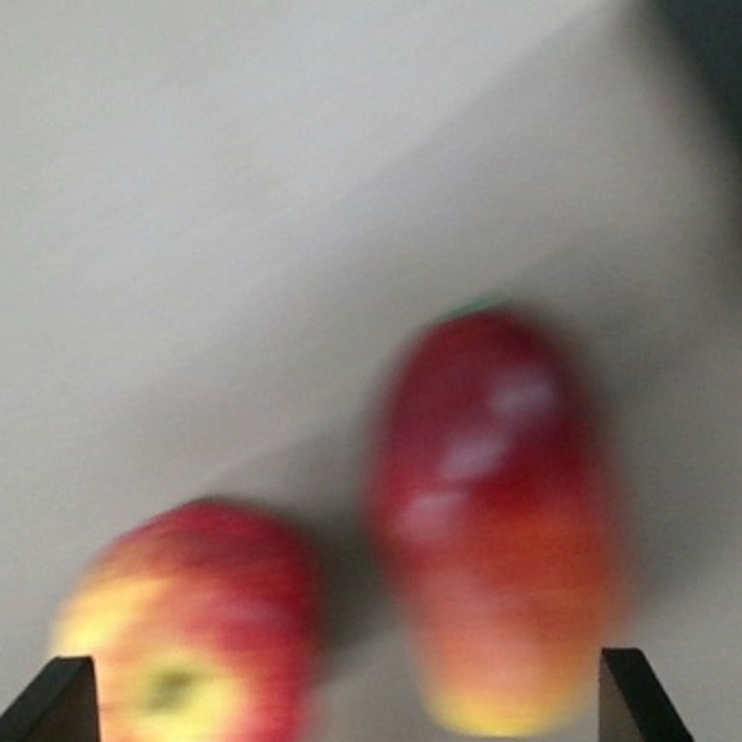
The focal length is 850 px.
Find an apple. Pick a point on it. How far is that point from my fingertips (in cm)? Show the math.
Where the fingertips would meet: pixel (354, 671), depth ≈ 16.4 cm
Apple: pixel (193, 613), depth ≈ 21.8 cm
Forward = object depth − fingertip depth = 21.8 − 16.4 = 5.4 cm
Right of the fingertips ≈ -4.5 cm
Down from the fingertips ≈ 0.5 cm
Distance = √(forward² + right² + down²) = √(5.4² + (-4.5)² + 0.5²) = 7.0 cm
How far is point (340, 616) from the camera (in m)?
0.27
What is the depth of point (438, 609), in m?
0.22
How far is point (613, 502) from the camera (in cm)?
27.0
